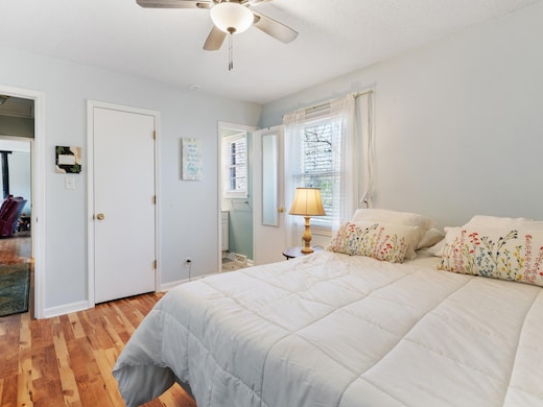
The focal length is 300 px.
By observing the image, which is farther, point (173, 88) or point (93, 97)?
point (173, 88)

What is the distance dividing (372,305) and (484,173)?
1676 millimetres

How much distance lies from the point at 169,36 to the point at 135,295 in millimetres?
2617

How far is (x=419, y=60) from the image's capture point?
2574mm

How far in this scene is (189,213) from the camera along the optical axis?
3603mm

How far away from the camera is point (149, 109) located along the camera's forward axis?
3.24 metres

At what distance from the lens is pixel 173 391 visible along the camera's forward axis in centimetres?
175

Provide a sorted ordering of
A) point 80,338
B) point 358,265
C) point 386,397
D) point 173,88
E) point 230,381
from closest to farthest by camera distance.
point 386,397 → point 230,381 → point 358,265 → point 80,338 → point 173,88

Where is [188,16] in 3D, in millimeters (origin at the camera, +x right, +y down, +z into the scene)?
(-591, -1332, 2056)

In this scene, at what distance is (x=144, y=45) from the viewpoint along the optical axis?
2.46 metres

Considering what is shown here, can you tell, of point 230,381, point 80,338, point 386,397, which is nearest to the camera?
point 386,397

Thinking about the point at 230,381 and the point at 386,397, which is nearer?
the point at 386,397

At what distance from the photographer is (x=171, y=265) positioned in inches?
137

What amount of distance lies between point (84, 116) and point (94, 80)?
38 centimetres

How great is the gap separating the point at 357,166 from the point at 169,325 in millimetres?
2313

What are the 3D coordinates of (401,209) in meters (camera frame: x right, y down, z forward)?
(1.19, 0.05, 2.74)

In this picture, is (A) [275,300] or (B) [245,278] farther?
(B) [245,278]

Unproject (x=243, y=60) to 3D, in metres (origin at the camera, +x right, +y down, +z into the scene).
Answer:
(-0.27, -1.36, 2.76)

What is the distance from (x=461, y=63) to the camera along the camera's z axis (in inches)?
92.1

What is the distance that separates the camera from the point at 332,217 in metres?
3.29

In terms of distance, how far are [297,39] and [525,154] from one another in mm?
1876

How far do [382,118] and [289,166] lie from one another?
4.02ft

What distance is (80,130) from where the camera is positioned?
2848 mm
